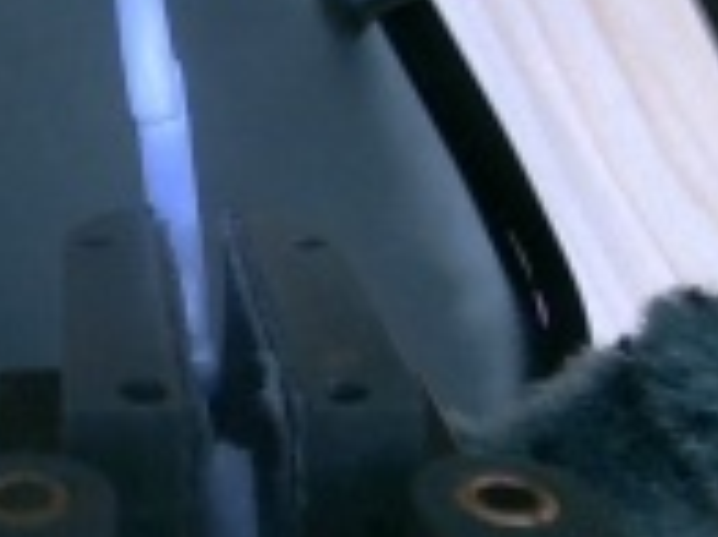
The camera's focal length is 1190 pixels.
Pixel x=468, y=200 sits 31.8 cm from the camera.
The z-distance from the camera to pixel x=687, y=95 is 33.3 cm.
Relative to the camera, pixel x=156, y=424 sits at a depth of 7.8 cm.
The z-distance from the camera to pixel x=627, y=24 is 33.1 cm.
